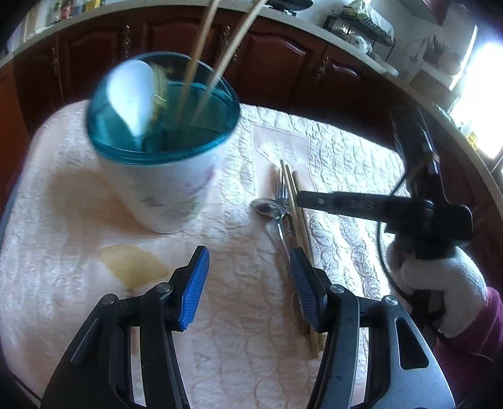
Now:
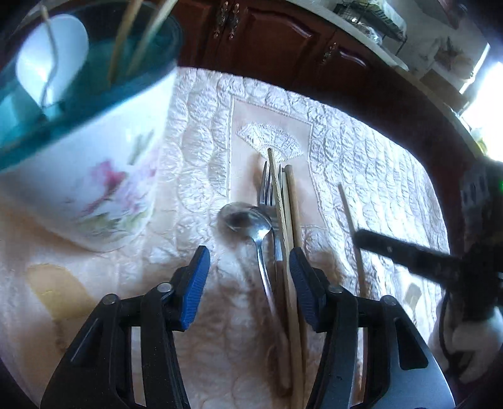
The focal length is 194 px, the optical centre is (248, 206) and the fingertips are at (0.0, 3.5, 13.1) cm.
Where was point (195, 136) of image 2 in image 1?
[227, 153]
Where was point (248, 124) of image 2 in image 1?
[263, 143]
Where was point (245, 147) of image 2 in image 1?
[263, 160]
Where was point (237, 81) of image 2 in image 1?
[253, 110]
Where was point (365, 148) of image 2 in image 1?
[353, 154]
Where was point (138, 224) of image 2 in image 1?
[196, 214]
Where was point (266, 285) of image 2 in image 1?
[286, 249]
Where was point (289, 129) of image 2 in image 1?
[293, 144]
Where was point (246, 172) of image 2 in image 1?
[266, 177]
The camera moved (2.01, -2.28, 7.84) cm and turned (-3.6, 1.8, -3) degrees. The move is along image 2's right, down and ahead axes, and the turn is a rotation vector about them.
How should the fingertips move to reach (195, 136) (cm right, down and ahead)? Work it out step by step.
Same point in image 1: (227, 153)
Lens distortion: too large to triangulate
Estimated depth ≈ 18.0 cm
Right of the camera ≈ -5.3 cm
Down from the camera ≈ -7.0 cm
Offset = (right, down, depth) - fingertips = (-5.3, -7.0, 18.0) - (0.0, 3.5, 13.1) = (-5.3, -10.5, 4.9) cm
Between the fingers? no
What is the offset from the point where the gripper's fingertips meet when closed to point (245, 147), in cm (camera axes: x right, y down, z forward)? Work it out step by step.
Same point in image 1: (263, 160)
Lens distortion: small
With the camera's turn undone = (263, 160) rotated by (3.6, -1.8, 3) degrees = (260, 148)
Parallax in x = 260 - 245 = 15 px
Pixels from centre = 260 - 248 = 12 px
Depth = (focal length × move right - pixels from centre × move ahead) / parallax = (194 × 2.01 - 12 × 7.84) / 15 = (389.94 - 94.08) / 15 = 295.86 / 15 = 19.7 cm
Right of the camera ≈ -0.4 cm
Down from the camera ≈ -6.2 cm
Offset = (right, down, depth) - fingertips = (-0.4, -6.2, 19.7) - (0.0, 3.5, 13.1) = (-0.4, -9.7, 6.6) cm
Between the fingers? no
